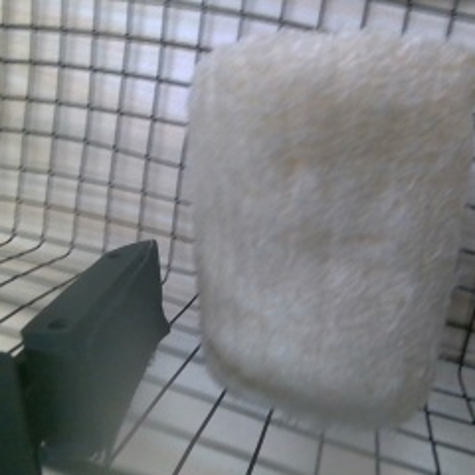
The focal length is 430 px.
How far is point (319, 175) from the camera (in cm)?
7.7
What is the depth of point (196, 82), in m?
0.08
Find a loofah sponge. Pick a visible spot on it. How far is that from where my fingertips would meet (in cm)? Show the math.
Where the fingertips would meet: pixel (320, 262), depth: about 11.2 cm
Loofah sponge: pixel (331, 127), depth: about 7.5 cm
Forward = object depth - fingertip depth = 7.5 - 11.2 = -3.7 cm
Right of the fingertips: about -0.1 cm
Down from the fingertips: about -2.5 cm
Straight-line distance = sqrt(forward^2 + right^2 + down^2) = sqrt((-3.7)^2 + (-0.1)^2 + (-2.5)^2) = 4.5 cm
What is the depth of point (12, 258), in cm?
17.2
